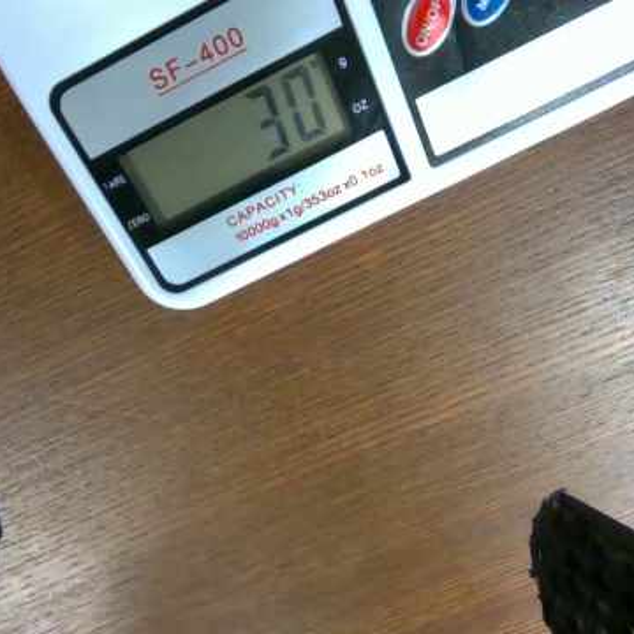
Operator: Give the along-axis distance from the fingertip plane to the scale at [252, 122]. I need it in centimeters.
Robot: 6.9
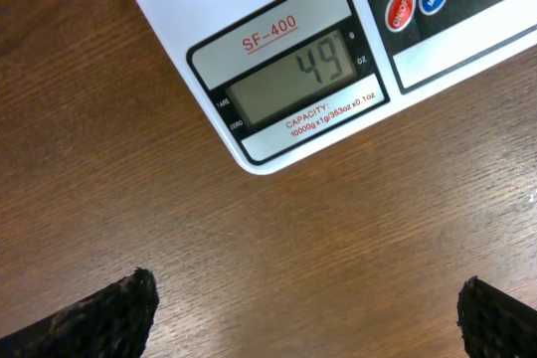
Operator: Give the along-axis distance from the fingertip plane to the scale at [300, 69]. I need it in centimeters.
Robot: 6.9
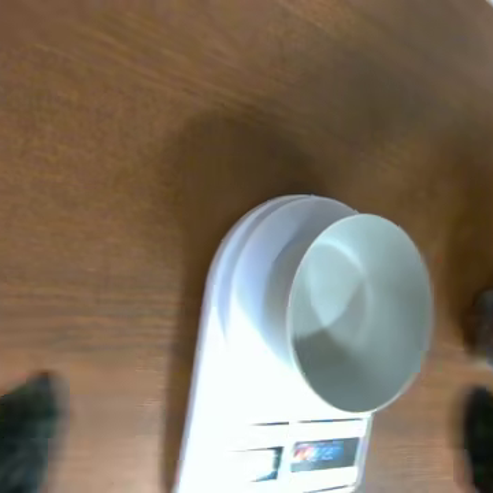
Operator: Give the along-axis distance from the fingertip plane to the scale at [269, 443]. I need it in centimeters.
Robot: 14.5
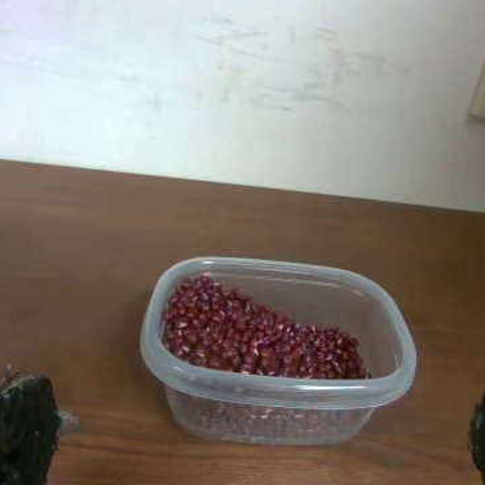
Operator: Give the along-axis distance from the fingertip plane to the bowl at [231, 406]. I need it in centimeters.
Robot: 11.2
